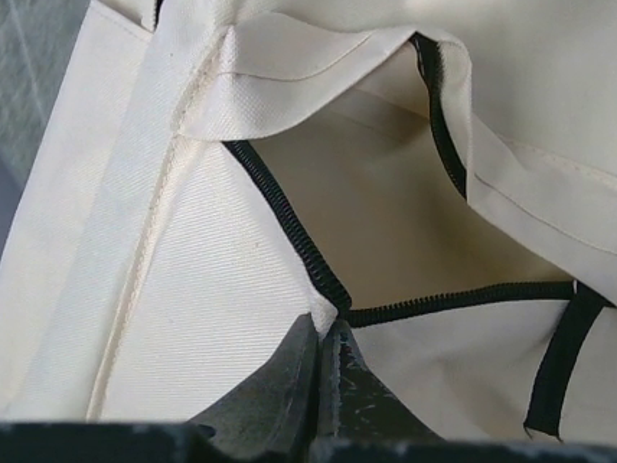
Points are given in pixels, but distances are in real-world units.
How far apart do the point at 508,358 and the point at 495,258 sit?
1.73 inches

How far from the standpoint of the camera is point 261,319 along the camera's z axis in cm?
16.4

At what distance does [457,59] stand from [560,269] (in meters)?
0.094

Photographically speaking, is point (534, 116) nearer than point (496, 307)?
No

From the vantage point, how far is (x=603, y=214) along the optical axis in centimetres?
22.4

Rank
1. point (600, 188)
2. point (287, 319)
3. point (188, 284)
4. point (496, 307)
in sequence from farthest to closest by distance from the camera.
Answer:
point (600, 188), point (496, 307), point (188, 284), point (287, 319)

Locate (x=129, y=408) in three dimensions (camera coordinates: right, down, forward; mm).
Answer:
(-61, 60, 192)

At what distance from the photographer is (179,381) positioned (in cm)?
18.1

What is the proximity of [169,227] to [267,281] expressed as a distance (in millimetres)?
44

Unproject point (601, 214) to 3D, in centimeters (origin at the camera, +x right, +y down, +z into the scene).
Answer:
(12.1, -0.7, 22.5)

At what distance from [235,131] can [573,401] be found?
17.4cm

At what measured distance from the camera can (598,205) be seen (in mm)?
226

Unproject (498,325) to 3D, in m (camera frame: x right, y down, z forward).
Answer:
(0.072, 0.036, 0.209)

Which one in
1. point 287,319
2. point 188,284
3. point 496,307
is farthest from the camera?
point 496,307

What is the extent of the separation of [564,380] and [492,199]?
79 mm

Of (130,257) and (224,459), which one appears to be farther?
(130,257)

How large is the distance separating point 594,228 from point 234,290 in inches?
5.91

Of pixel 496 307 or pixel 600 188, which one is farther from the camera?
pixel 600 188

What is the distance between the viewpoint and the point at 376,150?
0.780 ft

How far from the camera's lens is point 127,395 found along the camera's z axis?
0.636ft

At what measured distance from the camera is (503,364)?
215 millimetres

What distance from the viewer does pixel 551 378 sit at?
0.717 feet

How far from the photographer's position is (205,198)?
179mm
